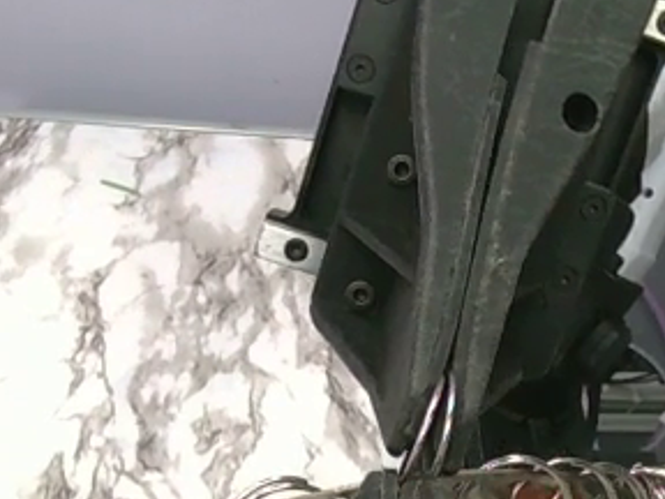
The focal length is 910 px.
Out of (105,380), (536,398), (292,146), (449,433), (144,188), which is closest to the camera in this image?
(449,433)

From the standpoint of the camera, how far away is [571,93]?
0.183 m

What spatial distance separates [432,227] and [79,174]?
0.579m

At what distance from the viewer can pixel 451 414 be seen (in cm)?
14.7

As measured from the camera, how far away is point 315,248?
224 mm

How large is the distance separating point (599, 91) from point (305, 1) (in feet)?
1.851

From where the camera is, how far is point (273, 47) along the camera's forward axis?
29.51 inches

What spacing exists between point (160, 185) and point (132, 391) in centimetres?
18.6

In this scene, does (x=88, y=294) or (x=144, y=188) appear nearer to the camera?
(x=88, y=294)

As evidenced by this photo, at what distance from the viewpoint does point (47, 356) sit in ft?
1.927

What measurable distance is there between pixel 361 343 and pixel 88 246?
49.5 centimetres

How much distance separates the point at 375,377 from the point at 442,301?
0.092 feet

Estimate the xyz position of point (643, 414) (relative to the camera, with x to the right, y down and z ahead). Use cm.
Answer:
(20.8, 10.9, 58.0)

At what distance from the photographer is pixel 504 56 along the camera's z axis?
0.614 ft

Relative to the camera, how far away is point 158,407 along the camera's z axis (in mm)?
566

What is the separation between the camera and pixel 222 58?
0.757 m

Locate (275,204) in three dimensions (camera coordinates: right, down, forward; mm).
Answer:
(-41, -32, 699)

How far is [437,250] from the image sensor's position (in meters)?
0.162

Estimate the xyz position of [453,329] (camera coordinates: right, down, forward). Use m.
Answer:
(0.021, 0.014, 0.156)

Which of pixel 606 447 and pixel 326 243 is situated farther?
pixel 606 447

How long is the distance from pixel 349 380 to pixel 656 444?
0.682ft

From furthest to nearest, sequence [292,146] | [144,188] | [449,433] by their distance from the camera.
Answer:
[292,146]
[144,188]
[449,433]
